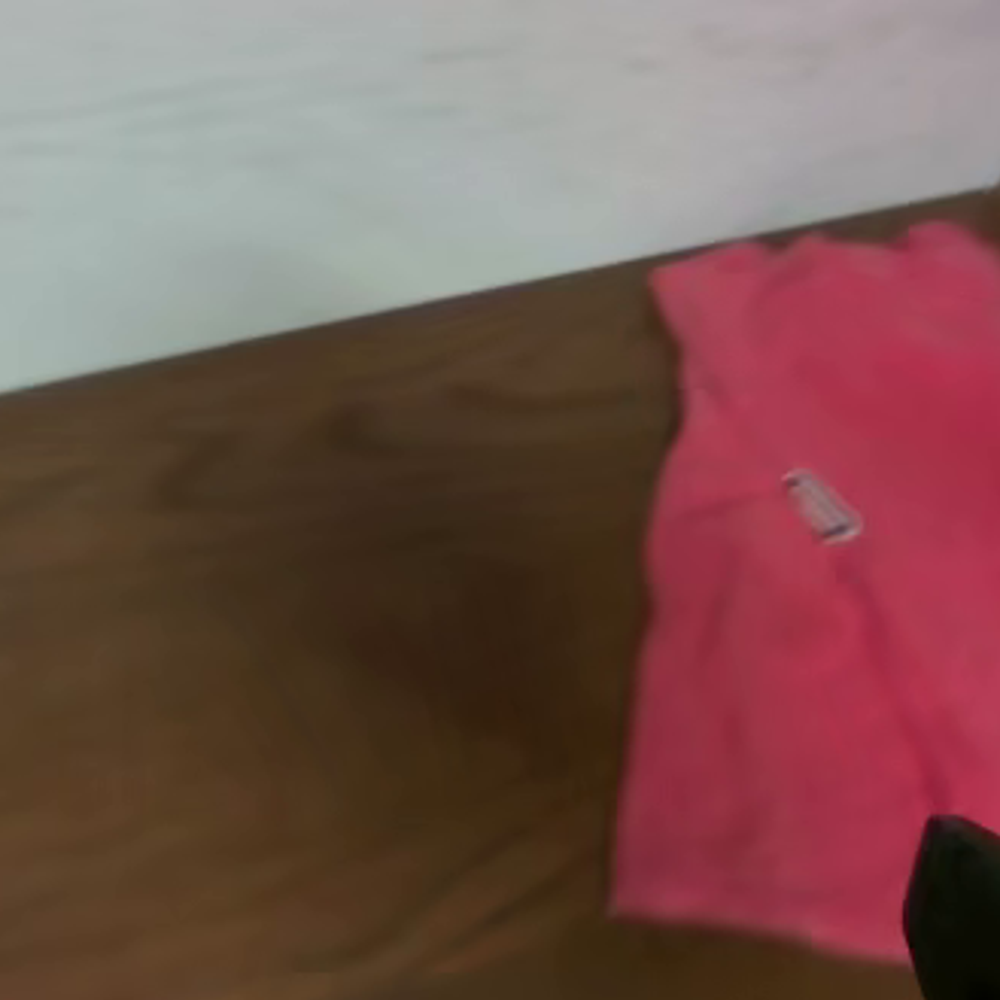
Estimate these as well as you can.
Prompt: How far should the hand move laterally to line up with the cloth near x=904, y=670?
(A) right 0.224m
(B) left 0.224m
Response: A

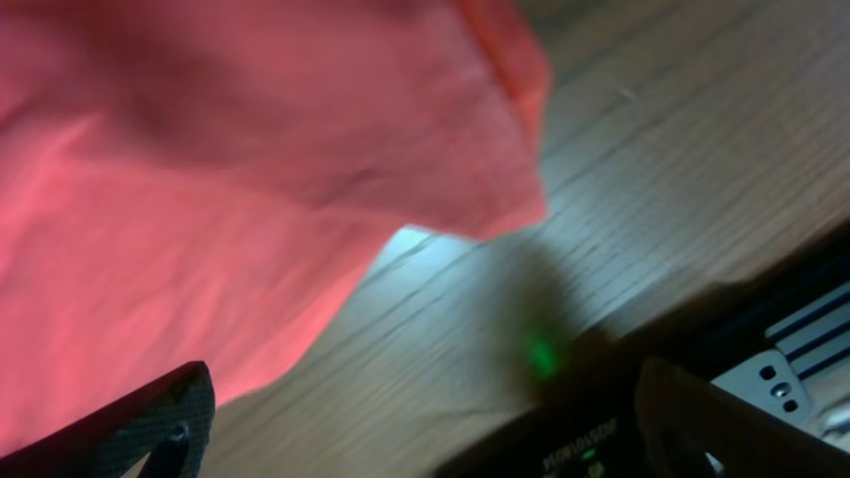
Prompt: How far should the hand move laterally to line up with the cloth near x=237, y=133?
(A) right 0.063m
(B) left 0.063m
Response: B

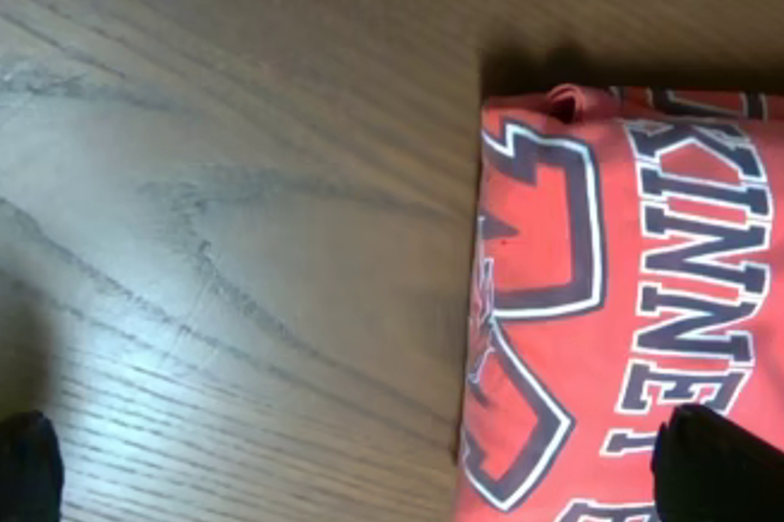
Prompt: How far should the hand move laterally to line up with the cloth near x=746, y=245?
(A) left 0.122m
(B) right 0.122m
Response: B

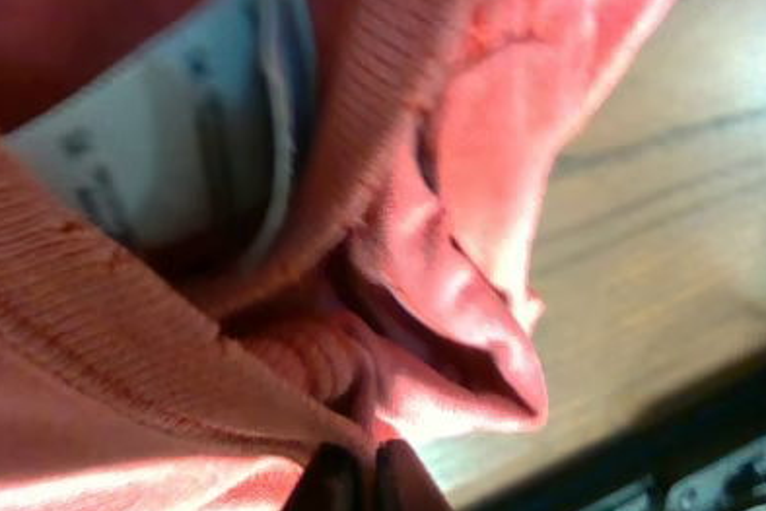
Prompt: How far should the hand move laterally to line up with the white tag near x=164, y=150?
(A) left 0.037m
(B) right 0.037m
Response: A

